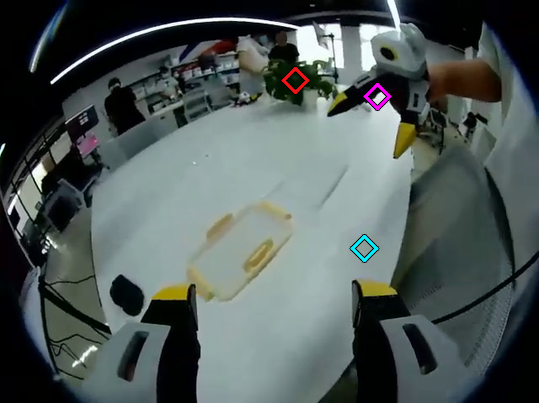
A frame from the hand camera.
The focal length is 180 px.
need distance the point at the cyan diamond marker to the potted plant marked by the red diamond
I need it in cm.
75.4
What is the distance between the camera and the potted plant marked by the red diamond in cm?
66.8
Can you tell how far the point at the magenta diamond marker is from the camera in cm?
112.6
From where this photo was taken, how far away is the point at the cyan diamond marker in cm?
25.9
